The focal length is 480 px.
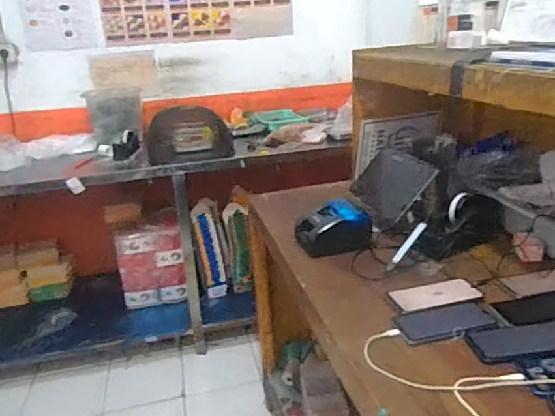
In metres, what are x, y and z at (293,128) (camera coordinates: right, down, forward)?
(0.067, -0.338, 2.063)

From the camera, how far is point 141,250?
2.12 meters

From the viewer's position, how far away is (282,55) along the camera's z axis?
241.2 centimetres

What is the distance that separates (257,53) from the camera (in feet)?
7.84

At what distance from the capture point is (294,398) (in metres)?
1.56

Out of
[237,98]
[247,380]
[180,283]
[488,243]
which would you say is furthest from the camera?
[237,98]

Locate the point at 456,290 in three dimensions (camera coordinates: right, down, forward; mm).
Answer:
(341, 157, 919)

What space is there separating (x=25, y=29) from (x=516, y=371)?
229.3 centimetres

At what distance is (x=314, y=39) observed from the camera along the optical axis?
2371 millimetres

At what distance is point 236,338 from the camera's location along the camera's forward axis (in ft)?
6.98

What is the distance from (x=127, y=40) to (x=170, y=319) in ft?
4.24

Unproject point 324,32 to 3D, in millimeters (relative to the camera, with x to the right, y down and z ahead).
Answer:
(228, -856, 2355)

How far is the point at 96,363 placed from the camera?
6.853ft

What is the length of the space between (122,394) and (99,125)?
3.730 ft

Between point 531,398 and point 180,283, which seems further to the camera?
point 180,283

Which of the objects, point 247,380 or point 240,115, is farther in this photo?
point 240,115

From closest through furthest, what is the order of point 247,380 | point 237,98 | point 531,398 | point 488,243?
point 531,398
point 488,243
point 247,380
point 237,98

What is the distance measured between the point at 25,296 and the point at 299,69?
1724 millimetres

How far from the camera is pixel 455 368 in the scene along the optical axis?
0.72 m

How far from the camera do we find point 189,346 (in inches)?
82.50

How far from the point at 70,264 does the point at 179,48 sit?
1.17 metres

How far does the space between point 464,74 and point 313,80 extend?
1554mm
